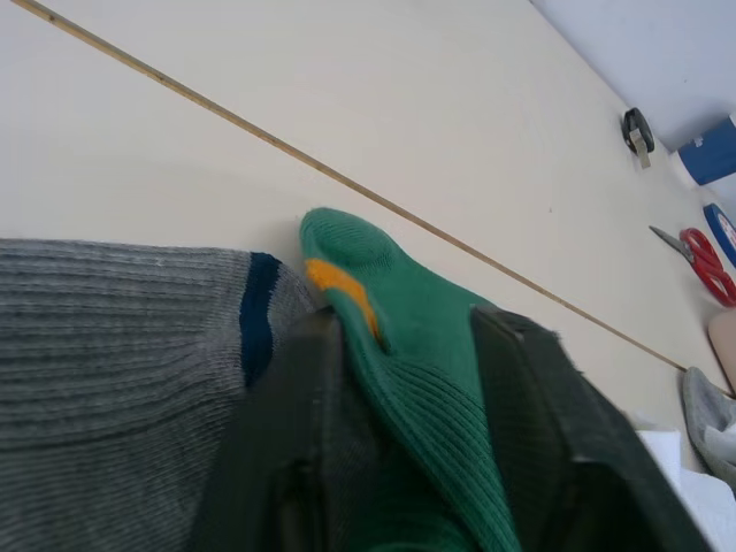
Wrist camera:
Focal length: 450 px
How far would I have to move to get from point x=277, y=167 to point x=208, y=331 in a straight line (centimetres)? Roughly 7 cm.
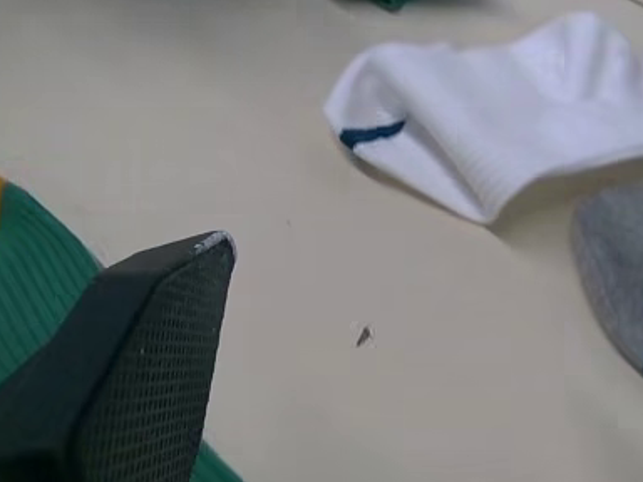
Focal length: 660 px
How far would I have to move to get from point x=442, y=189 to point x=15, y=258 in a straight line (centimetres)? Roughly 15 cm.
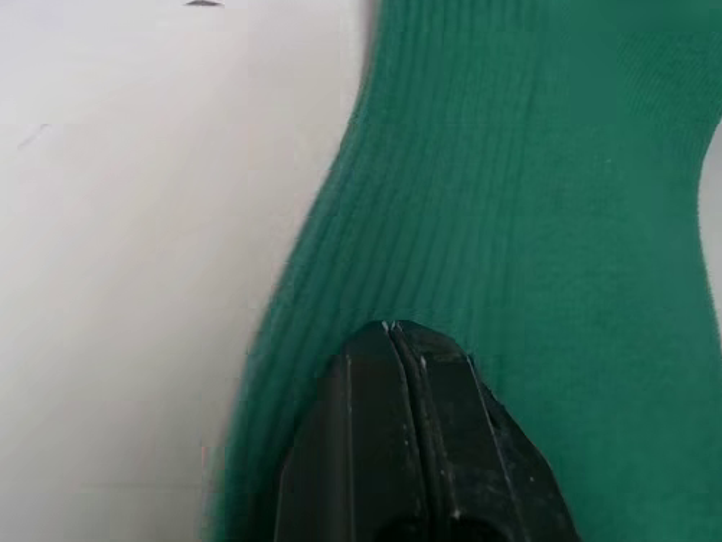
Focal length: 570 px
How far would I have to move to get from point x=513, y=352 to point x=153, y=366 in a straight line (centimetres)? Roughly 6 cm.
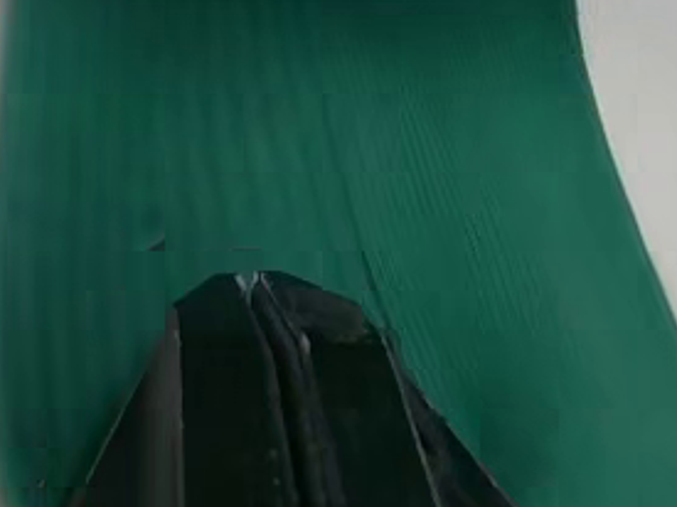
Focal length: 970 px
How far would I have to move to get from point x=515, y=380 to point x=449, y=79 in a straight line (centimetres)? Roughly 4 cm.
